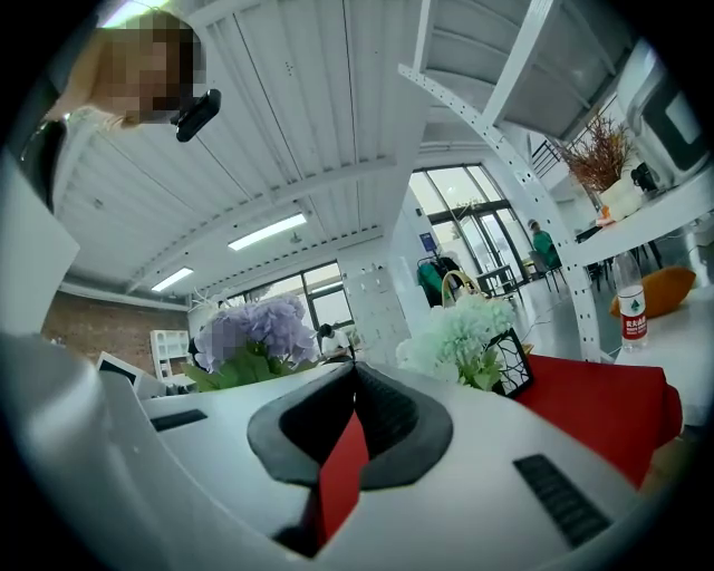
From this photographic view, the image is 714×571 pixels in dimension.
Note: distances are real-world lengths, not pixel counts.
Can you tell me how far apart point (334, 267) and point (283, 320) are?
374.4 centimetres

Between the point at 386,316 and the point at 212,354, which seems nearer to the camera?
the point at 212,354

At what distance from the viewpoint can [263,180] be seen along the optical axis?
1.698 meters

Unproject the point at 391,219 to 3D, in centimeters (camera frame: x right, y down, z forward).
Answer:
(63.8, -123.3, 314.2)

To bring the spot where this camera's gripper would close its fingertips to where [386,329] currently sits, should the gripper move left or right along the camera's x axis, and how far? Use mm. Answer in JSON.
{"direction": "right", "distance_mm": 515}

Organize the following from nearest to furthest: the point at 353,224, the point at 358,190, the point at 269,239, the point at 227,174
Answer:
the point at 227,174
the point at 358,190
the point at 269,239
the point at 353,224

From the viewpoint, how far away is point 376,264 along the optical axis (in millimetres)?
3327

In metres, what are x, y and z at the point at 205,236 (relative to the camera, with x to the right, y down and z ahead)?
(-2.194, -0.654, 1.899)

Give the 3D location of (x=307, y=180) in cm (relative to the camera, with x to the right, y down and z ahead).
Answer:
(-64.4, -129.5, 189.9)

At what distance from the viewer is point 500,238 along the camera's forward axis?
354.0 cm

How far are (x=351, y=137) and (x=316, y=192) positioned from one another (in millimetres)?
892

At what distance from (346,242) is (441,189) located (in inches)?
126.14

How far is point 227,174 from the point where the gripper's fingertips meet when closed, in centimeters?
230.1

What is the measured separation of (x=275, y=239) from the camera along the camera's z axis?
2916 millimetres

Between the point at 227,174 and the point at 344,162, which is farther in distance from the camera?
the point at 344,162

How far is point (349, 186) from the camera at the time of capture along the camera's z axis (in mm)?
2266

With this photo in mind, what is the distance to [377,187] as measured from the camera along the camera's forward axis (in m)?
2.436

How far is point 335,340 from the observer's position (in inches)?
100.76

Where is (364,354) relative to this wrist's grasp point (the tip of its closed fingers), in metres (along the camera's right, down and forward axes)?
(0.114, 1.235, 2.782)

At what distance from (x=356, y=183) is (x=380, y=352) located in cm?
280.8

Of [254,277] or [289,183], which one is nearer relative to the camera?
[289,183]

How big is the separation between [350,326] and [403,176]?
115.00 inches

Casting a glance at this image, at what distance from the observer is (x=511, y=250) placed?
3.438 metres

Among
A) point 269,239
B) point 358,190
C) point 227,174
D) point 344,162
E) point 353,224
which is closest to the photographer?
point 227,174

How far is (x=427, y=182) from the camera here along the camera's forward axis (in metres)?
4.269

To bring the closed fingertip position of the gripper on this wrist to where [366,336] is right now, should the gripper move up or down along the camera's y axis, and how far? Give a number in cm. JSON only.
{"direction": "down", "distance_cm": 92.1}

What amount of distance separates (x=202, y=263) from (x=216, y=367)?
394.3 centimetres
